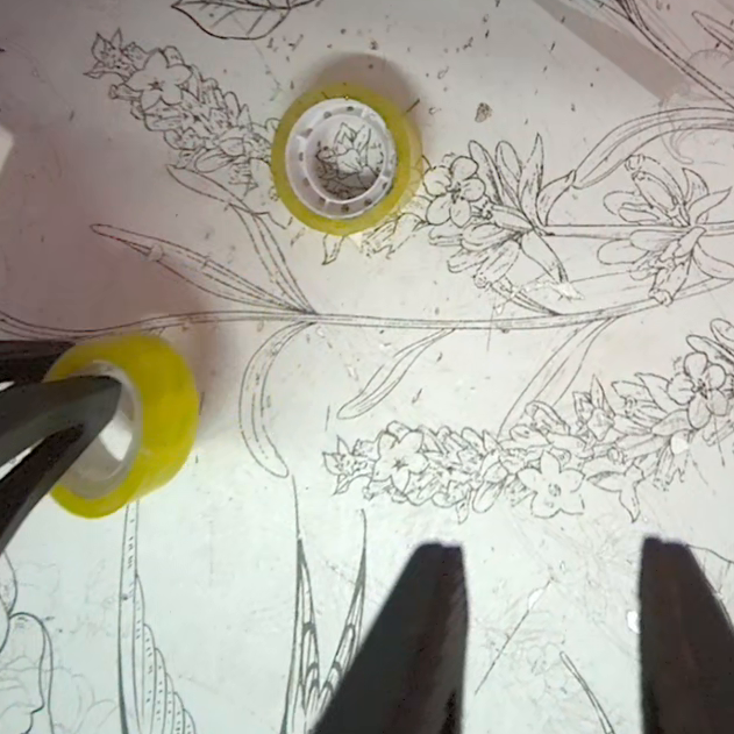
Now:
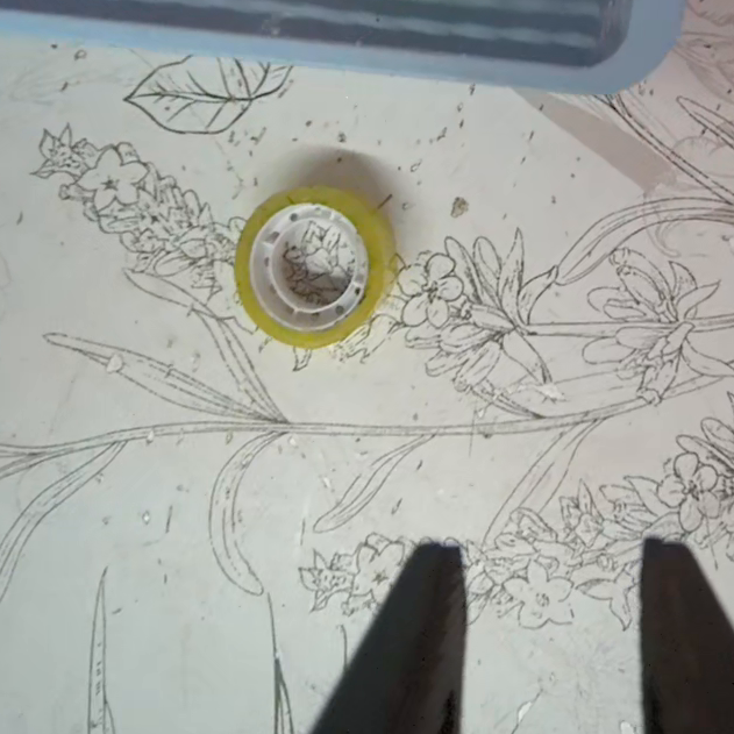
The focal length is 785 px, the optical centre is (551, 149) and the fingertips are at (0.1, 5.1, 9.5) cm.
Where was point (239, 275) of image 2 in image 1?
[274, 168]
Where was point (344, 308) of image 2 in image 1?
[372, 200]
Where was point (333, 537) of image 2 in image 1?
[356, 424]
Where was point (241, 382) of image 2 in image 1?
[273, 274]
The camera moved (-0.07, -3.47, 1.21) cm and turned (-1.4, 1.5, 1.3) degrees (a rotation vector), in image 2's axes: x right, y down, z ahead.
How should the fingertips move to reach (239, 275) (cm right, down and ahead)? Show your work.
Same point in image 1: (274, 168)
Lens distortion: small
Corrected for the turn = (274, 168) rotated by (1.4, -1.5, -1.3) degrees = (251, 155)
Shift in y = 155 − 275 = -120 px
Pixels from centre = 155 − 149 = 6 px
Depth = (focal length × move down − pixels from centre × move ahead) ÷ shift = (785 × (-3.47) − 6 × 1.21) ÷ (-120) = (-2723.95 − 7.26) ÷ (-120) = -2731.21 ÷ (-120) = 22.8 cm
Right of the camera ≈ -9.1 cm
Down from the camera ≈ 3.4 cm
Offset = (right, down, depth) − fingertips = (-9.1, 3.4, 22.8) − (0.1, 5.1, 9.5) = (-9.2, -1.7, 13.3) cm
Between the fingers? no
